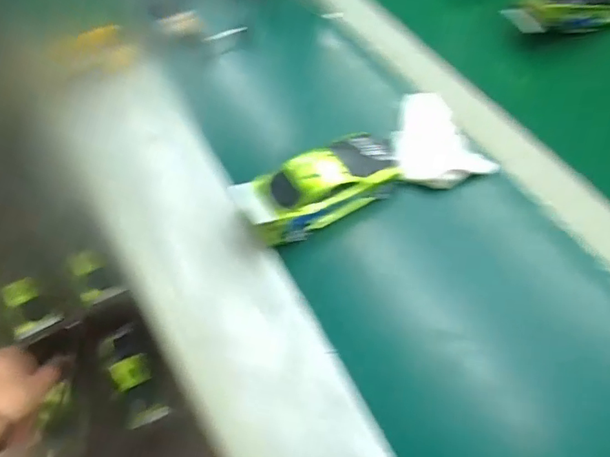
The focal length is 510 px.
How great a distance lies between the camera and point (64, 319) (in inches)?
21.98

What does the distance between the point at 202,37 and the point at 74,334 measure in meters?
0.341

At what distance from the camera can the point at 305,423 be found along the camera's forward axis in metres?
0.318

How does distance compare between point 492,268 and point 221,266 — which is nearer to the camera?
point 221,266

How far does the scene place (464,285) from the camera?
19.74 inches

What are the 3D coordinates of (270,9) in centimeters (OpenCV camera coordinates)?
(-3.6, -22.9, 53.3)

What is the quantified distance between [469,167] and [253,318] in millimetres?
209

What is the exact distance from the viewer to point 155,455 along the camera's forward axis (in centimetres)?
50.7

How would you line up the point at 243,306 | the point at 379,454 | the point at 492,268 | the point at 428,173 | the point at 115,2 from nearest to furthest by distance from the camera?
1. the point at 379,454
2. the point at 243,306
3. the point at 428,173
4. the point at 492,268
5. the point at 115,2

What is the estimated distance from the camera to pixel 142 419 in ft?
1.669

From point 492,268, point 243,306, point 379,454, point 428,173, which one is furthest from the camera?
point 492,268

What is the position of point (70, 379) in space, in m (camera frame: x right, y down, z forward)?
(-0.241, 0.155, 0.520)

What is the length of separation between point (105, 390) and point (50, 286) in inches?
6.01

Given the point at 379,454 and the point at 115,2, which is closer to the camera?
the point at 379,454

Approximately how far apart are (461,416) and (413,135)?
30.0 centimetres

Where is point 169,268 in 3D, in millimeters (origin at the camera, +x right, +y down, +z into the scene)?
(-98, 29, 367)

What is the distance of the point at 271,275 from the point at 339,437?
0.119 meters

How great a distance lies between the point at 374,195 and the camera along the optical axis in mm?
402

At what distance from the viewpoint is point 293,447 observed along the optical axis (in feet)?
1.023

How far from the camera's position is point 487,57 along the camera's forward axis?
23.78 inches

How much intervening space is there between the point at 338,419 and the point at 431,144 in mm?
236

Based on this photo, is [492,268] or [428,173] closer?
[428,173]

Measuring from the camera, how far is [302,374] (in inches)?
13.12
